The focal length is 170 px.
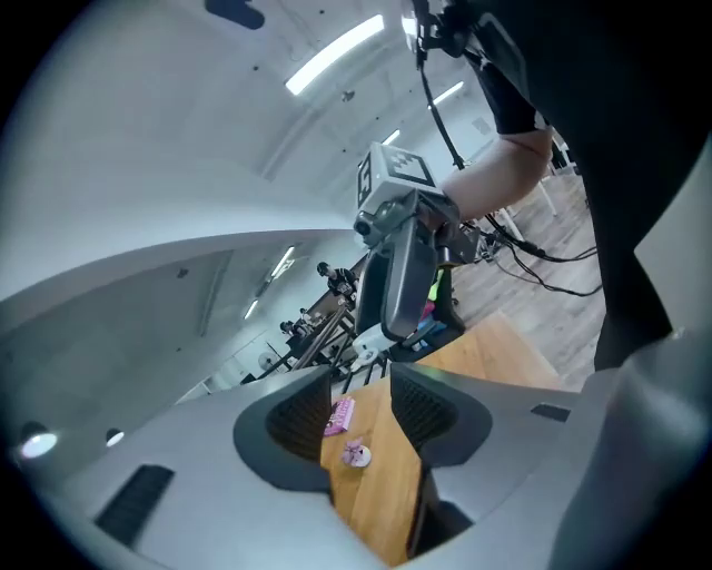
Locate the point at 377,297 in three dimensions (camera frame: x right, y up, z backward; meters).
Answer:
(0.023, -0.016, -0.186)

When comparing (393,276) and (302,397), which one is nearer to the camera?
(302,397)

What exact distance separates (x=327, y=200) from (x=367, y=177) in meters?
4.99

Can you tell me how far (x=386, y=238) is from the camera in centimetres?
17.3

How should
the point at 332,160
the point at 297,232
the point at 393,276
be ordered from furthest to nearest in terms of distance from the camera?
1. the point at 332,160
2. the point at 297,232
3. the point at 393,276

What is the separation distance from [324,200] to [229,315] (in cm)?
446.5

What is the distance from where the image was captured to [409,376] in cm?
7.4

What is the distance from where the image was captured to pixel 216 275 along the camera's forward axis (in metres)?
3.18

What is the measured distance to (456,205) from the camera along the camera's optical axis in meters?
0.15

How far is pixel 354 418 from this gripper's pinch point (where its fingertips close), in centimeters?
66.7

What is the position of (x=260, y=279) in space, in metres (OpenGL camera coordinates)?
(-3.119, 0.116, -4.989)

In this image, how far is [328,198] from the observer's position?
4.48 m

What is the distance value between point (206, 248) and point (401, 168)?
1.56 meters

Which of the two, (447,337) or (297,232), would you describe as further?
(297,232)

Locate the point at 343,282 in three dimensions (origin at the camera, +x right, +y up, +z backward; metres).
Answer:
(-0.229, 0.022, -2.682)

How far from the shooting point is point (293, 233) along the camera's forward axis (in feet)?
7.00

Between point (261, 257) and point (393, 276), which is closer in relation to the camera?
point (393, 276)

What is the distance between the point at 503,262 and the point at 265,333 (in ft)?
18.65

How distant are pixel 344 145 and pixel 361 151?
1.772ft

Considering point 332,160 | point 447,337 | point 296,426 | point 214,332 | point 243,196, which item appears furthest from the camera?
point 214,332

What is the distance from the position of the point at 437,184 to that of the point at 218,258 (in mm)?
4218

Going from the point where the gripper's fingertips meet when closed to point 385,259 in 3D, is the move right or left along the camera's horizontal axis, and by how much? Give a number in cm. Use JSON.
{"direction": "right", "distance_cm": 2.4}

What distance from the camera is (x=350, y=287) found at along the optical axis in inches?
104.55

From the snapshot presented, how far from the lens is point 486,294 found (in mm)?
1679

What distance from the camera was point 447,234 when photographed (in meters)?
0.15

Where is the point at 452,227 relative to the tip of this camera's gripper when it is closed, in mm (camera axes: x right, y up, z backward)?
(86, 109, -40)

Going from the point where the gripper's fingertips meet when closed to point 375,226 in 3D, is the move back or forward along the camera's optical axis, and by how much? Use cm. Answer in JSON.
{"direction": "forward", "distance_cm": 6.9}
